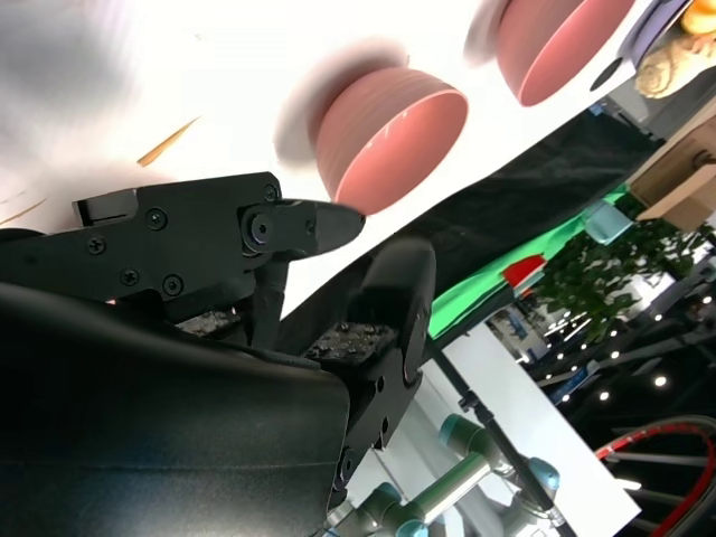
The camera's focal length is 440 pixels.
Pixel (480, 370) is farther from the camera than pixel (473, 102) by 1592mm.
Along the camera's viewing axis, pixel (360, 245) is 565mm out.
Of pixel (577, 95) and pixel (693, 441), the one sitting further away is pixel (693, 441).
Along the camera's viewing axis, pixel (690, 197) is 1892mm out.
Pixel (245, 126) sits 265mm from the camera.
The vector from pixel (245, 126) to pixel (360, 245) has a length of 313mm.
